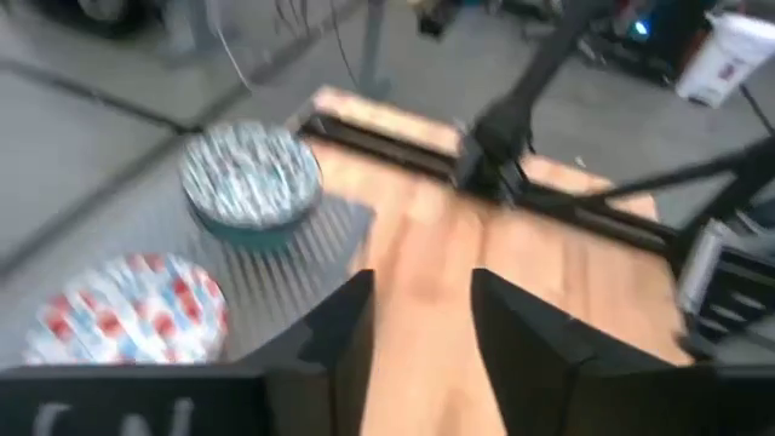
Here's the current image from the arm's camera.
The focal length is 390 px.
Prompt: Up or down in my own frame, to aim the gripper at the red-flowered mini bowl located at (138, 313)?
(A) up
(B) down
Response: (B)

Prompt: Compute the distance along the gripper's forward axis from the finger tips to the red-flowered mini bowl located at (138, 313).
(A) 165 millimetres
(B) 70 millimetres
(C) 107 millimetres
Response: (A)

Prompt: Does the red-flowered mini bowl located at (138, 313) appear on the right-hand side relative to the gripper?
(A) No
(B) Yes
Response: (A)

